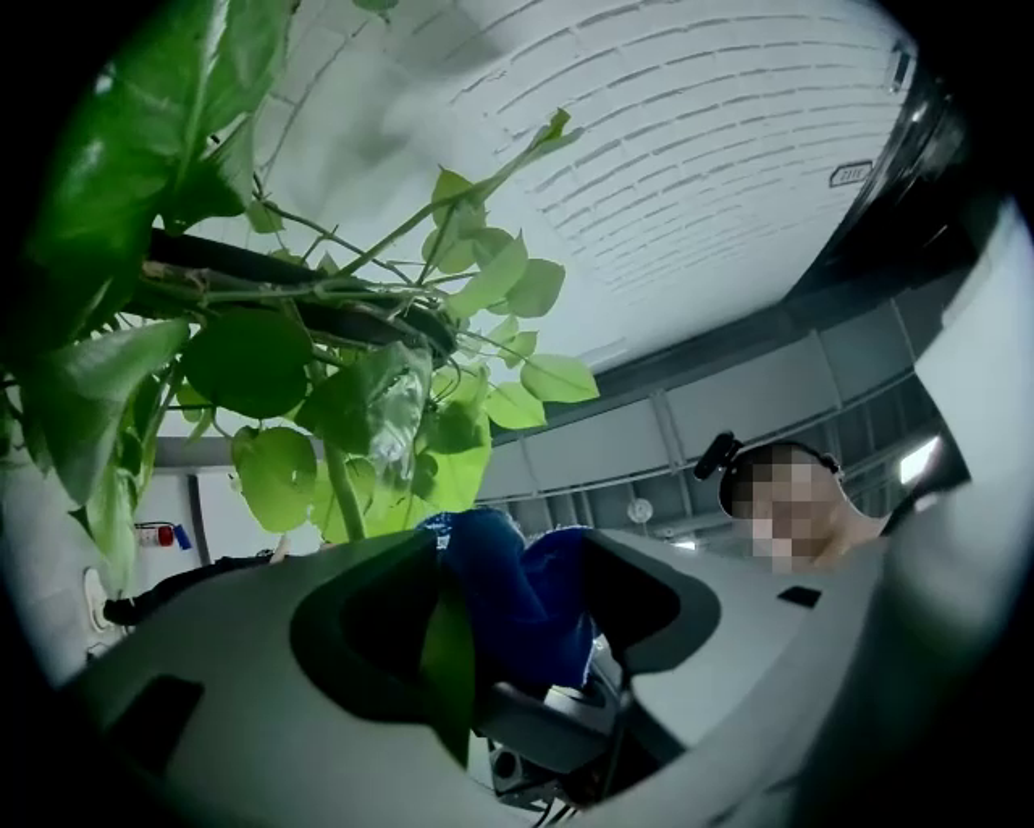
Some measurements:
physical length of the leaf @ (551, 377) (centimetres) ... 14.6
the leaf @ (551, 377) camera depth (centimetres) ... 48.3
